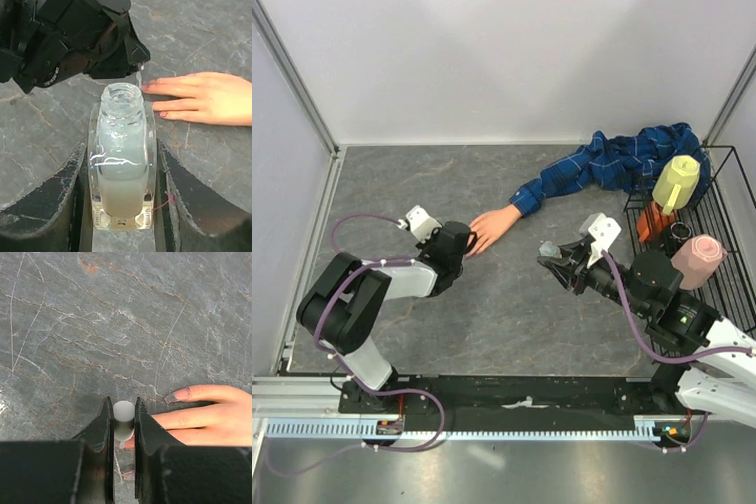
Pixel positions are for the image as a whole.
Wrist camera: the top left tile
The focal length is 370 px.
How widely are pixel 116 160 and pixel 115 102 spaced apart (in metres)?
0.018

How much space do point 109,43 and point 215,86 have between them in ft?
0.626

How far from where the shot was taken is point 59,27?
1.022ft

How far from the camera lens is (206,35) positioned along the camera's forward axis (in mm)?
599

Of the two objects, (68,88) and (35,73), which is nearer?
(35,73)

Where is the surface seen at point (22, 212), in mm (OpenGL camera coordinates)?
(-24, -20, -87)

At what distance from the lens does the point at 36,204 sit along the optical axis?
9.3 centimetres

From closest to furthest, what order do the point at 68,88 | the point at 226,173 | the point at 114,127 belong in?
the point at 114,127
the point at 226,173
the point at 68,88

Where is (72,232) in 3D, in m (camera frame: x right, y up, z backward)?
(-0.015, -0.029, -0.106)

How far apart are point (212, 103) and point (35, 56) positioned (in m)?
0.247

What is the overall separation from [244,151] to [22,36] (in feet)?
1.018

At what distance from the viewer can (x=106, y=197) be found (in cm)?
12.0

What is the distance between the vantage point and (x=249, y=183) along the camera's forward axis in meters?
0.452

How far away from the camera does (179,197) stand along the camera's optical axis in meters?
0.098

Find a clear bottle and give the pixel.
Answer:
(123, 139)

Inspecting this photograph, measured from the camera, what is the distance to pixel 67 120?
1.680 ft

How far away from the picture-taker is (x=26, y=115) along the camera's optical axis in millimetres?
518
